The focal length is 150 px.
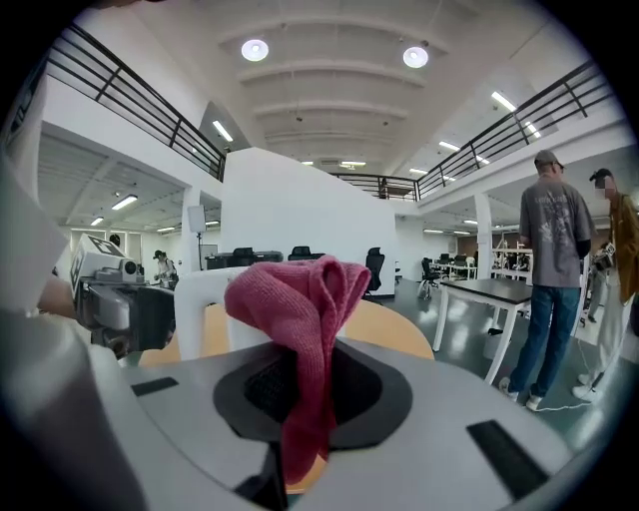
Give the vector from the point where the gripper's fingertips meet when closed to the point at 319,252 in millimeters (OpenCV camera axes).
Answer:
(88, -268, 3034)

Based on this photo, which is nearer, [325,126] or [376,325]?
[376,325]

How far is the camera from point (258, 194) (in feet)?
10.21

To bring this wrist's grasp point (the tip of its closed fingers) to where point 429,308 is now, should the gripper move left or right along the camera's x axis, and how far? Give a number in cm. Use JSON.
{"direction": "right", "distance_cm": 227.6}

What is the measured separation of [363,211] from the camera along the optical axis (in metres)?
3.06

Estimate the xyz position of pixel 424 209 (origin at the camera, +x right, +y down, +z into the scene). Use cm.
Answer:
(354.3, -173.9, 415.8)

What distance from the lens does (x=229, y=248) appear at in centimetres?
322.7

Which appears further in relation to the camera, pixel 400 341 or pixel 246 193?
pixel 246 193

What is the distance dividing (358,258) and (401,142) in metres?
5.79

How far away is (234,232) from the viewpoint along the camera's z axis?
319.7 centimetres

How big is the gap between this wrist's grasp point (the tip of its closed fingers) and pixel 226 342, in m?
0.50

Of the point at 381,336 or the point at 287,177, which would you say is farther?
the point at 287,177

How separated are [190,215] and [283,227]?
176.4 cm

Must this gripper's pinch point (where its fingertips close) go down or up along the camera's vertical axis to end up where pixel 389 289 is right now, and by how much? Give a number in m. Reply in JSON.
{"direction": "down", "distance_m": 0.565}

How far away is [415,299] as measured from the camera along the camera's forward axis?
3085 millimetres

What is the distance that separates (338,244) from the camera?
122.67 inches

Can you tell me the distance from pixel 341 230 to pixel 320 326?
10.286 ft

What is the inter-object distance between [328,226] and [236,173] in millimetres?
2609

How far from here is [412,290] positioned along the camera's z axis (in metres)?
3.85

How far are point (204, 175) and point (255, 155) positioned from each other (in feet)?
4.22

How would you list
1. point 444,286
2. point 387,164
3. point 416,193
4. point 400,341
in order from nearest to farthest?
point 400,341, point 444,286, point 416,193, point 387,164

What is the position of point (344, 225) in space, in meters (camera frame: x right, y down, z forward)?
(0.605, -0.782, 3.085)

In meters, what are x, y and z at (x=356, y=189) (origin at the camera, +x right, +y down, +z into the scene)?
(0.885, -1.589, 3.029)

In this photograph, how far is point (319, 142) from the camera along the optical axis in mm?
5752

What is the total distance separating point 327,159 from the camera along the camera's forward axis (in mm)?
6871

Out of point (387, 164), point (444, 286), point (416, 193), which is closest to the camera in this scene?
point (444, 286)

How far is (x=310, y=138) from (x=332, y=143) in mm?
1069
